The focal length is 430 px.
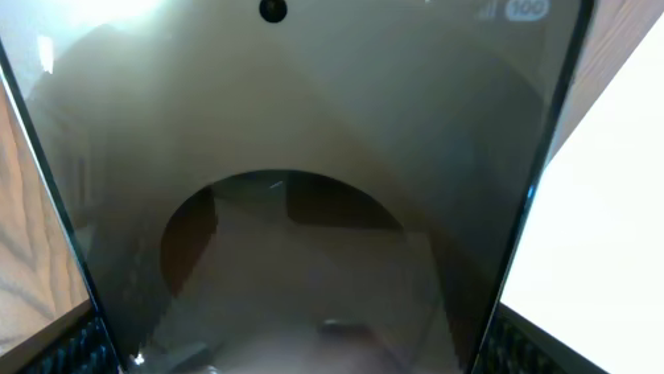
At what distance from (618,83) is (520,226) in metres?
0.45

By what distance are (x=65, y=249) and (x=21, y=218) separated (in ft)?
0.14

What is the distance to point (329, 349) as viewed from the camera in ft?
0.30

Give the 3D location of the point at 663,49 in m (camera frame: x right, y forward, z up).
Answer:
(0.296, 0.398, 0.124)

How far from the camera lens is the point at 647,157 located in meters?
0.42

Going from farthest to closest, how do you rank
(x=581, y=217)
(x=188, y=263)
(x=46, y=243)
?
(x=581, y=217) > (x=46, y=243) > (x=188, y=263)

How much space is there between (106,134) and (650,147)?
489 mm

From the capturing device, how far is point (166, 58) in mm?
59

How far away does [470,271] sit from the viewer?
0.268 feet

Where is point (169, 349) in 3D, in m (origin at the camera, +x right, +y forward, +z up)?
(-0.035, 0.090, -0.034)

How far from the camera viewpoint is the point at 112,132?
0.213ft

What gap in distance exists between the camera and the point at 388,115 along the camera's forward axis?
0.07 m

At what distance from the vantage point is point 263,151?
0.222 ft

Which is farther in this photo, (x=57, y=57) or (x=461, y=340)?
(x=461, y=340)

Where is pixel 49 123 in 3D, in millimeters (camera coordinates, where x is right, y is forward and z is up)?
(-44, 64, 10)

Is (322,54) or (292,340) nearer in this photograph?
(322,54)

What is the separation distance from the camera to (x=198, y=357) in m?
0.09

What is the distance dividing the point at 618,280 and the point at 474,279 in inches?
19.15

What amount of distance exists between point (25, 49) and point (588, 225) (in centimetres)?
54.1

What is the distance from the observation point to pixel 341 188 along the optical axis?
7.2 cm

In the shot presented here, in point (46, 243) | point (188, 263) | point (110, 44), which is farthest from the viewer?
point (46, 243)
